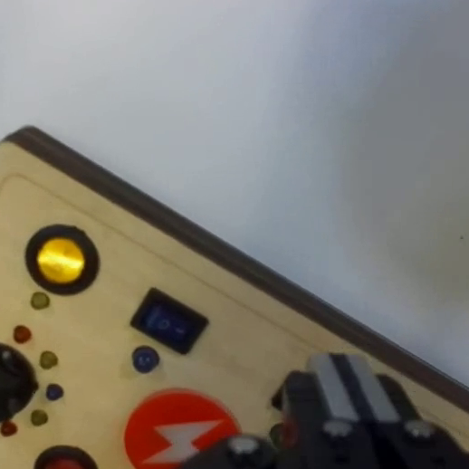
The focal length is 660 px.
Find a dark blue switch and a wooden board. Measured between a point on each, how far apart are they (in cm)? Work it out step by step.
Dark blue switch: at (169, 320), depth ≈ 20.7 cm
Wooden board: at (100, 357), depth ≈ 21.4 cm
Gap across the image ≈ 2.6 cm
Depth gap = 21.4 - 20.7 = 0.7 cm
Distance = sqrt(gap across the image^2 + depth gap^2) = sqrt(2.6^2 + 0.7^2) = 2.7 cm
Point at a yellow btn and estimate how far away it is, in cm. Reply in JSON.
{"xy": [61, 261], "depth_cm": 20.0}
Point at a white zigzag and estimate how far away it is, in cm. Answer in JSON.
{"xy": [177, 443], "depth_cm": 22.3}
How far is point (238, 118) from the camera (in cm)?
20.9
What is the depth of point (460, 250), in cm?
22.1
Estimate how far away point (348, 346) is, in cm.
20.9
